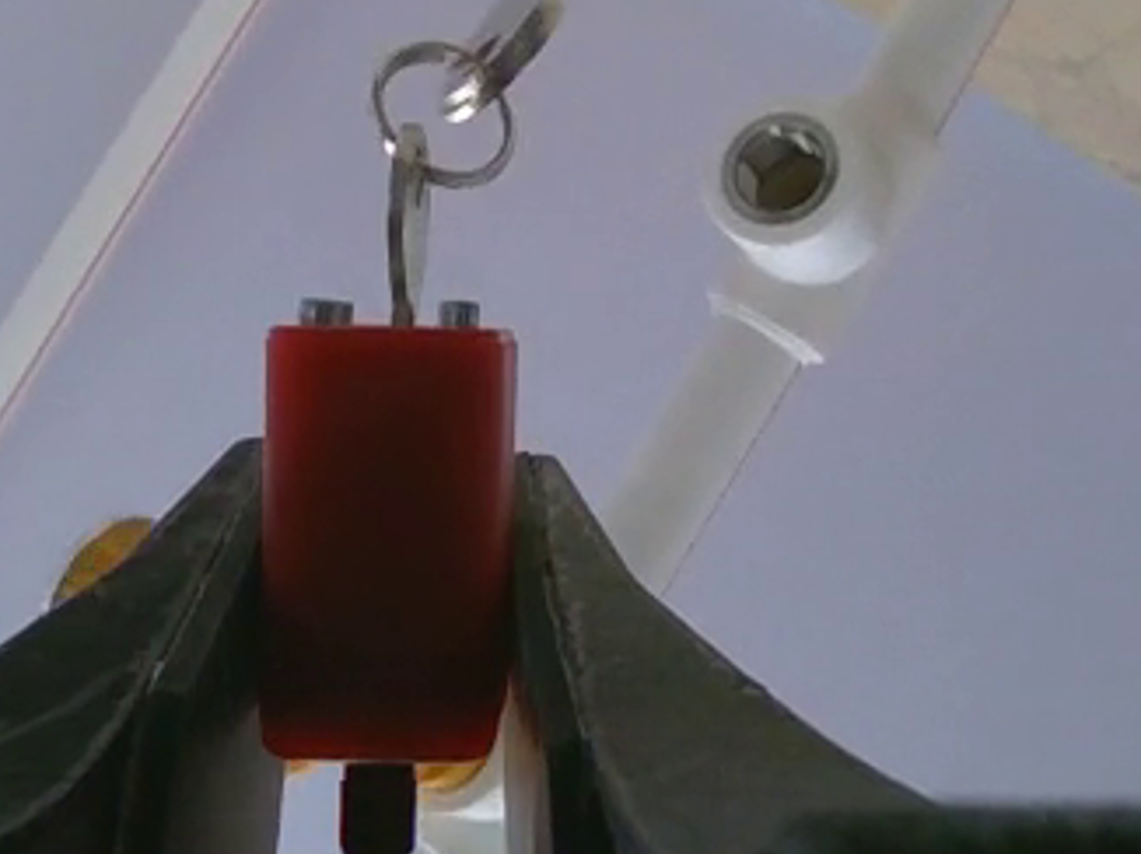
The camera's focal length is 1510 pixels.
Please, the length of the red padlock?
1.2 inches
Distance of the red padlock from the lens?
4.1 inches
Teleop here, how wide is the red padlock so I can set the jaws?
0.7 inches
